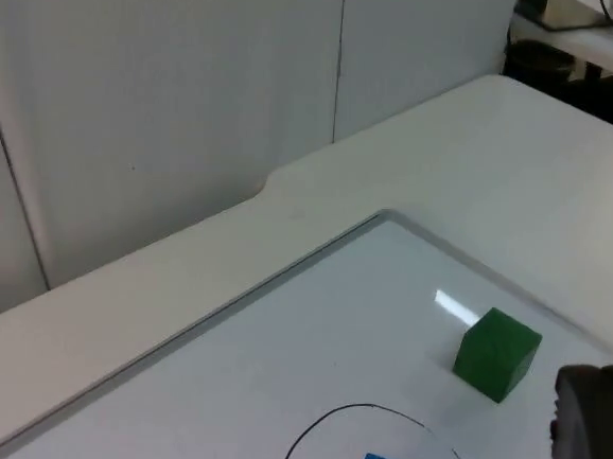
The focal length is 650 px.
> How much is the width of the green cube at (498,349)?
~6.5 cm.
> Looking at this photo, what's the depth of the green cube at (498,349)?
~53.9 cm.
